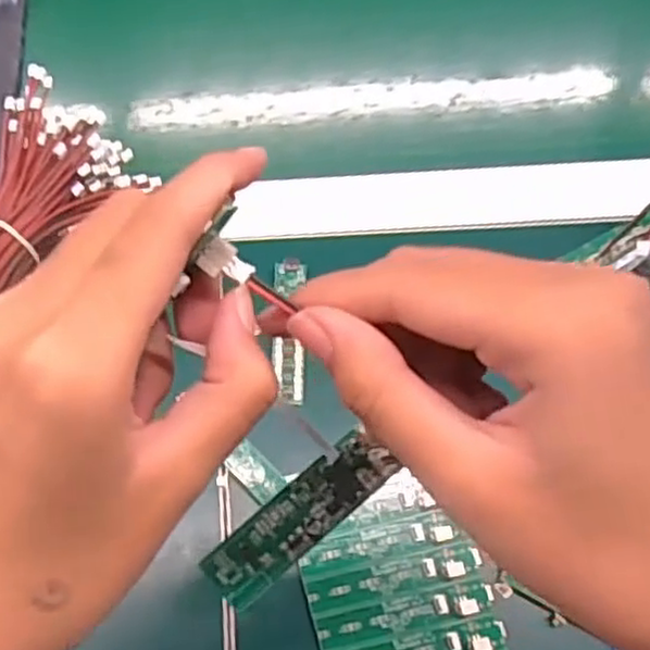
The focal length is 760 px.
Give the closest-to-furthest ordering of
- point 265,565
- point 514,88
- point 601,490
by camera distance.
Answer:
1. point 601,490
2. point 265,565
3. point 514,88

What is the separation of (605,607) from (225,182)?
0.407 ft

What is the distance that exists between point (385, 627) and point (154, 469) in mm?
235

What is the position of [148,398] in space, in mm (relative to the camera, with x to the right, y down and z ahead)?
(-47, 20, 195)

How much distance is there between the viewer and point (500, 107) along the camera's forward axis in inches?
20.29

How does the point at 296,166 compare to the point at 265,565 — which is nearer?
the point at 265,565

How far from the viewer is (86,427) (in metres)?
0.145

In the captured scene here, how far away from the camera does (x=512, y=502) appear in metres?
0.166

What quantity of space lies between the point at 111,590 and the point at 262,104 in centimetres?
39.4

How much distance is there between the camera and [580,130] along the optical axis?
0.496 meters

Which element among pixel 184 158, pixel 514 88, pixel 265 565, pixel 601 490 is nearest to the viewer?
pixel 601 490

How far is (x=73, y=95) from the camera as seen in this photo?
0.529 meters

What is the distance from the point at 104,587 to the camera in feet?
0.539

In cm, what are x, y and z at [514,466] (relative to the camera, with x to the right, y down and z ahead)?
(3.9, 3.0, 16.6)

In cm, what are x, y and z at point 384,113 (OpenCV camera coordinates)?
(3.5, -13.4, 50.8)

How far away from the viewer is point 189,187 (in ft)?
0.563

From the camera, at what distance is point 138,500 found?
0.536 ft

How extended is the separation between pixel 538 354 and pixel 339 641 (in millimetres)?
248

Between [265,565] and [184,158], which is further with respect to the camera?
[184,158]

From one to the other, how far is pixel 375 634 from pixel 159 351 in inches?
8.90

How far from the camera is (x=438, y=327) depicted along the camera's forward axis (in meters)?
0.171

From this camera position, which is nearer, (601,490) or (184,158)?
(601,490)

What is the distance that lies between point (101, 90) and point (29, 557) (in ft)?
1.469
